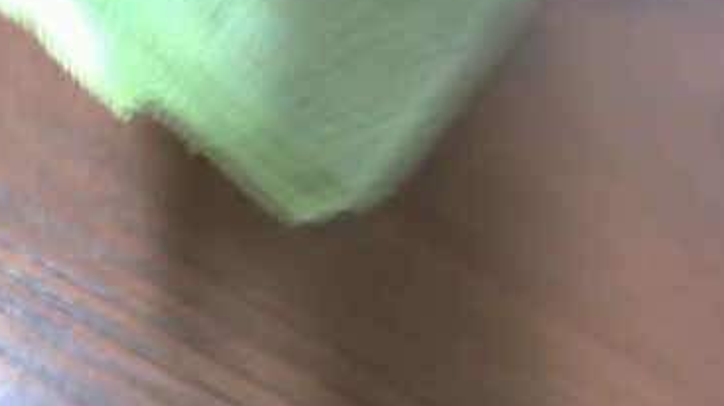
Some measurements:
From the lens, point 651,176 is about 25.2 centimeters away.
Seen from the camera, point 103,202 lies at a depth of 17.3 centimeters.
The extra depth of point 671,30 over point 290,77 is 6.2 centimeters.
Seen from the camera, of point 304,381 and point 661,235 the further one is point 661,235.
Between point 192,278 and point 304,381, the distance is 4.8 centimeters.
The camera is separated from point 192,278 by 18.2 centimeters.
